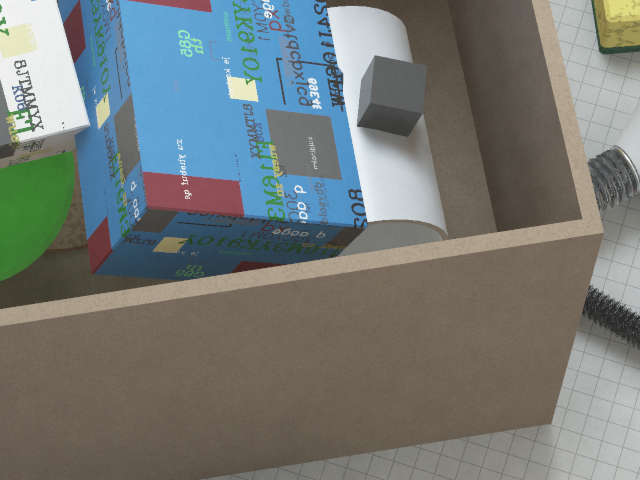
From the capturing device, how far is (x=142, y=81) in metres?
0.75

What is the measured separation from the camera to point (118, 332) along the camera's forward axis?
74.0 cm

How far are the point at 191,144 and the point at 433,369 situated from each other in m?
0.15

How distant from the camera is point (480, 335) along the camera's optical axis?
805 mm

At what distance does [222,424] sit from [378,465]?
0.10m

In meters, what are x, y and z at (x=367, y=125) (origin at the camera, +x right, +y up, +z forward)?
(0.021, 0.051, 0.904)

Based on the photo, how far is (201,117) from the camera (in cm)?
75.9

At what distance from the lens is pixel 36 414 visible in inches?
31.76

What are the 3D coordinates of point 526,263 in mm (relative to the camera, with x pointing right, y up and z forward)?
(76, -9, 742)

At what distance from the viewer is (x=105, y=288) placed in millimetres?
956

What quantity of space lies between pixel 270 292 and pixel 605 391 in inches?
10.26

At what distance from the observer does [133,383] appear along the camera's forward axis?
79.2 cm

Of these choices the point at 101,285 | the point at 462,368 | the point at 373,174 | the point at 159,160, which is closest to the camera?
the point at 159,160

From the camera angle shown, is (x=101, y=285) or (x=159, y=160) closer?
(x=159, y=160)

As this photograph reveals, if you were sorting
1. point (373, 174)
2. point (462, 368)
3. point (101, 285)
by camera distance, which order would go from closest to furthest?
point (462, 368) < point (373, 174) < point (101, 285)

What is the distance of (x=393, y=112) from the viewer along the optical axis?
89.1 centimetres

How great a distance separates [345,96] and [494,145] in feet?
0.24

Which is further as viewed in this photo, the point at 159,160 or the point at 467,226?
the point at 467,226

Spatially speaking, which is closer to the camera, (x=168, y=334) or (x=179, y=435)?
(x=168, y=334)

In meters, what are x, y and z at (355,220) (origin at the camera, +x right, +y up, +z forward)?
(0.014, 0.007, 0.770)

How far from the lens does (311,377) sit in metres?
0.82

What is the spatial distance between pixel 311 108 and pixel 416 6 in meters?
0.24

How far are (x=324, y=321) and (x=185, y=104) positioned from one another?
97 millimetres
